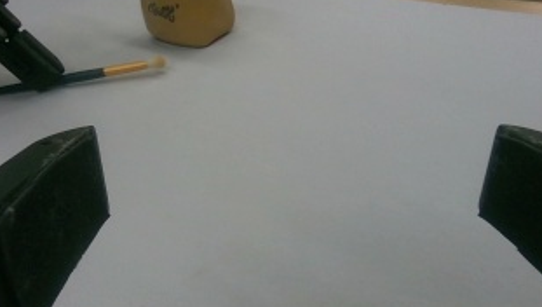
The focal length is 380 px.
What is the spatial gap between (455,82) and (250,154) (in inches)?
6.08

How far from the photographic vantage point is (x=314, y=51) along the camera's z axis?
31.8 centimetres

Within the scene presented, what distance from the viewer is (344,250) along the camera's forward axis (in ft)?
0.539

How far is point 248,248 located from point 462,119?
0.501 ft

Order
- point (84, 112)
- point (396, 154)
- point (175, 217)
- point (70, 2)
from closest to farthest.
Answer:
point (175, 217) < point (396, 154) < point (84, 112) < point (70, 2)

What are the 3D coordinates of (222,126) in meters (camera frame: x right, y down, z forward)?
(-0.031, -0.017, 0.244)

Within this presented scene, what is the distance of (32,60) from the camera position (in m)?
0.275

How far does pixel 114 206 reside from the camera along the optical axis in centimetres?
19.5

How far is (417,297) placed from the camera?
14.5 cm

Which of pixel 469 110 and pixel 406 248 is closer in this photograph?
pixel 406 248

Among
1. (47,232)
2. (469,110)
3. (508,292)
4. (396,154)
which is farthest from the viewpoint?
(469,110)

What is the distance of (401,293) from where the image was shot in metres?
0.147

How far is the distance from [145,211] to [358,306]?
111 mm

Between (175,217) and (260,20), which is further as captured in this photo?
(260,20)

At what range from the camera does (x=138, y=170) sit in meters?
0.216

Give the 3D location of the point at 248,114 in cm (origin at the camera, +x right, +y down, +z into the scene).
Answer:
(-1.5, -2.6, 25.2)

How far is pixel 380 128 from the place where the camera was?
229mm

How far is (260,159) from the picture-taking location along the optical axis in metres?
0.216

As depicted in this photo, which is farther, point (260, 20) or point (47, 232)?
point (260, 20)

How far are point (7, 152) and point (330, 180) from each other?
20.3cm

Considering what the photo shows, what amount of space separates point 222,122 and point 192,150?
1.22 inches

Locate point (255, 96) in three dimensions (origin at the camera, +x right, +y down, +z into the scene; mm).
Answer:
(-11, -40, 268)

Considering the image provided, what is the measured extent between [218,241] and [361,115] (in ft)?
0.406
